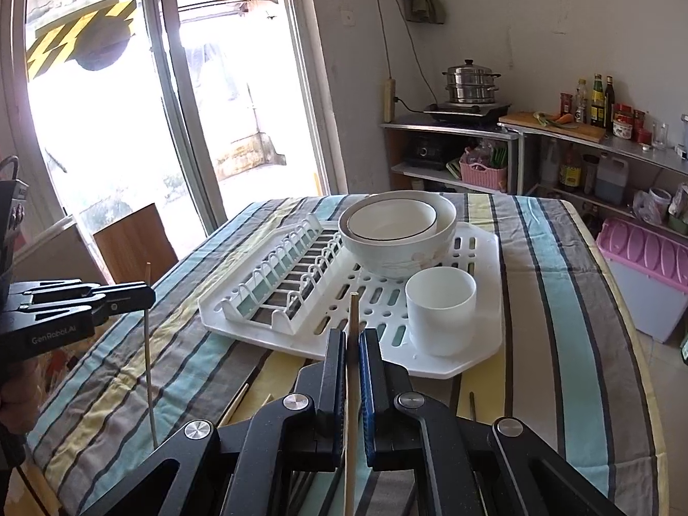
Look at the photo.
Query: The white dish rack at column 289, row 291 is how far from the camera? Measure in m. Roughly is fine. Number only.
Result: 0.43
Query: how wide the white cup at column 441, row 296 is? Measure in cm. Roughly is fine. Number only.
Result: 6
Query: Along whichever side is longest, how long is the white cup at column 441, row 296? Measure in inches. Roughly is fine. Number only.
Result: 4
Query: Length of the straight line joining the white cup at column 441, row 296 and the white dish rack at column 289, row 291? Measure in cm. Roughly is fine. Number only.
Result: 21
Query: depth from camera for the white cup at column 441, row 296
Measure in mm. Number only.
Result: 310
